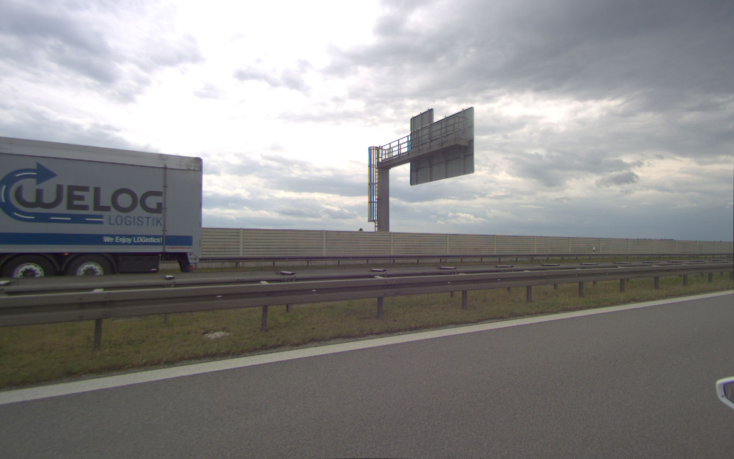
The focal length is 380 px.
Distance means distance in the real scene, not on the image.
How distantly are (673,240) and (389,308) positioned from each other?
52.8 m

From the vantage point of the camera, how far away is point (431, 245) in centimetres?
2773

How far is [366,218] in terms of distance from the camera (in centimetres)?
2693

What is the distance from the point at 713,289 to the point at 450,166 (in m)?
13.5

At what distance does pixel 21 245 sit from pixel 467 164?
18718mm

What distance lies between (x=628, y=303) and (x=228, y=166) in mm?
11799

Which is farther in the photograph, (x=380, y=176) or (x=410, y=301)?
(x=380, y=176)

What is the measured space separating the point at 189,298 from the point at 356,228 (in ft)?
66.0

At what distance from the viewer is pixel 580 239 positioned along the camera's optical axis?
1450 inches

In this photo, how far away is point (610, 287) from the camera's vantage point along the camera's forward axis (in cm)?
1070

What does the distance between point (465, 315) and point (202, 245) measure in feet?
29.5

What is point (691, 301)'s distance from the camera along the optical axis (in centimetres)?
873

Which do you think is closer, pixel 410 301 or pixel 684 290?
pixel 410 301

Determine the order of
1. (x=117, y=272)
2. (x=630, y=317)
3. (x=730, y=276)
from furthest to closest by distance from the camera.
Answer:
1. (x=730, y=276)
2. (x=630, y=317)
3. (x=117, y=272)

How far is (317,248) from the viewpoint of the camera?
76.9ft

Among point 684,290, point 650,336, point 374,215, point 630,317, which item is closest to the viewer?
point 650,336

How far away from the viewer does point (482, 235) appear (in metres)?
30.3

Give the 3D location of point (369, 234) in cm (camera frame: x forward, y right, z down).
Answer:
(2520, -4, 12)

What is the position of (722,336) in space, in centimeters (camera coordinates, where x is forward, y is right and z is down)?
(584, 548, 155)

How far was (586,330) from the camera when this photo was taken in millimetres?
5891

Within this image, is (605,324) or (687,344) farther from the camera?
(605,324)

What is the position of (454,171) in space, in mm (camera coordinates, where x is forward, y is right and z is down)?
(21883, 4945, -3375)

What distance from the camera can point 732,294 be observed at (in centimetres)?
1003
